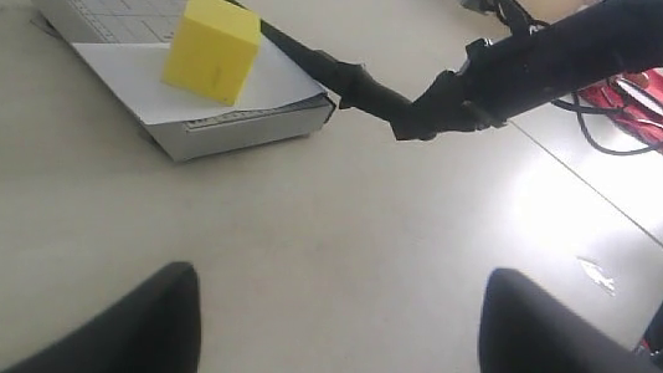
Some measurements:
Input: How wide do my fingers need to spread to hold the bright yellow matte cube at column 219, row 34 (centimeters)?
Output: 6.0 centimeters.
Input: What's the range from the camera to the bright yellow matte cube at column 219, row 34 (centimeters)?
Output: 45.2 centimeters.
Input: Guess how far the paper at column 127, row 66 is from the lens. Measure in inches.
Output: 18.5 inches.
